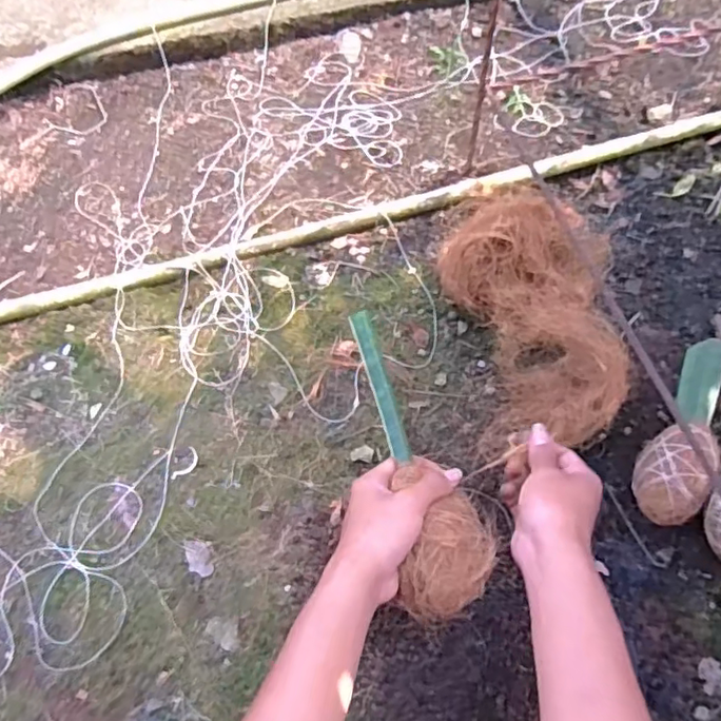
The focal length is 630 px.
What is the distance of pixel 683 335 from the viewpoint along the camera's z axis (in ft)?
2.459

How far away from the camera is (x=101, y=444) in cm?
68.8

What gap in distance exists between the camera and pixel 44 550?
2.062 ft

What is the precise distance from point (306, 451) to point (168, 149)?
0.502m

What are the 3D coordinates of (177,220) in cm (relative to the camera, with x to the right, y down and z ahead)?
(-24.4, -18.6, 83.3)

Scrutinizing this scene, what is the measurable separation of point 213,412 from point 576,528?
419 millimetres

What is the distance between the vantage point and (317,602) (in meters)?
0.393

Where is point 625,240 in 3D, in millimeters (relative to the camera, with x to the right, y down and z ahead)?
(339, -153, 812)

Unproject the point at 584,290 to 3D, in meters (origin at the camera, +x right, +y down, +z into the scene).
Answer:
(0.243, -0.076, 0.687)

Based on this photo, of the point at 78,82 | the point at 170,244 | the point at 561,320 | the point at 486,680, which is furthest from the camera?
the point at 78,82

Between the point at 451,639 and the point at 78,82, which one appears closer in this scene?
the point at 451,639

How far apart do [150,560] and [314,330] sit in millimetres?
310

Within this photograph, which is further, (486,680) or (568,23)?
(568,23)

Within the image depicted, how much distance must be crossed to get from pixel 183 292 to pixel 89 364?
0.460 ft

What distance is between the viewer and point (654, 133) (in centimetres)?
86.0

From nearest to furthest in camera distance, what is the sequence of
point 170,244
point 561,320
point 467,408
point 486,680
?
point 486,680
point 561,320
point 467,408
point 170,244

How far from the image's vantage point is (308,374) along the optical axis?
72.2 centimetres

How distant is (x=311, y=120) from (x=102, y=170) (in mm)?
305

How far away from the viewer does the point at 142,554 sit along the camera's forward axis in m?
0.626

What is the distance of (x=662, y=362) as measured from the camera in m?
0.738

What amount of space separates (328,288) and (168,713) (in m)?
0.484

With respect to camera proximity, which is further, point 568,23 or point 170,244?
point 568,23

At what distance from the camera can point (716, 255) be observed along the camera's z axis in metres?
0.801
